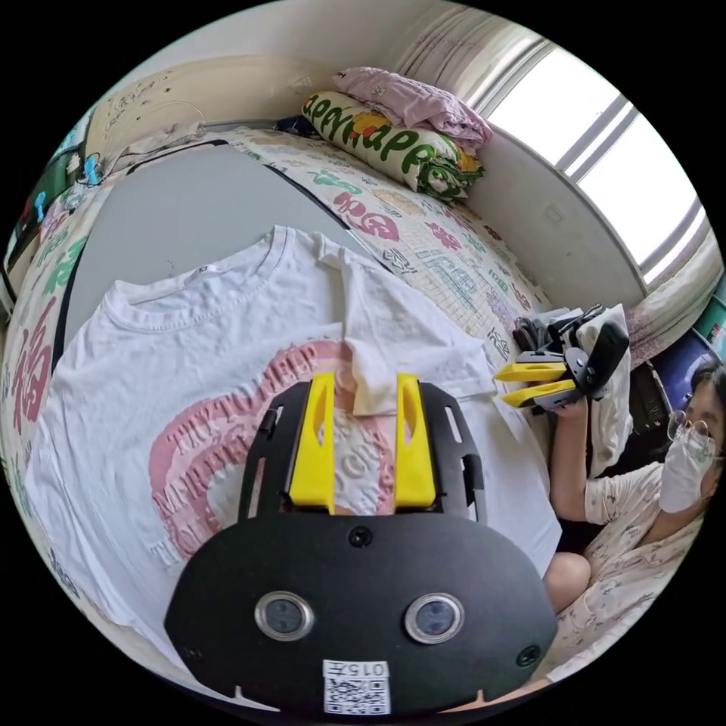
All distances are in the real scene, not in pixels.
The Euclidean distance from the spot at x=337, y=283 to the spot at x=457, y=219 measures 43.7 inches.
Along the camera's viewing axis, the spot at x=457, y=219 is 37.6 inches out.
The spot at x=550, y=443 sits 16.7 inches from the camera.
The distance of the spot at x=193, y=242 from the spot at x=522, y=475 is about 29.6 inches.
Along the camera's viewing axis, the spot at x=180, y=384 is 7.1 inches out.
By my estimate, the spot at x=522, y=475 is 12.7 inches from the camera.
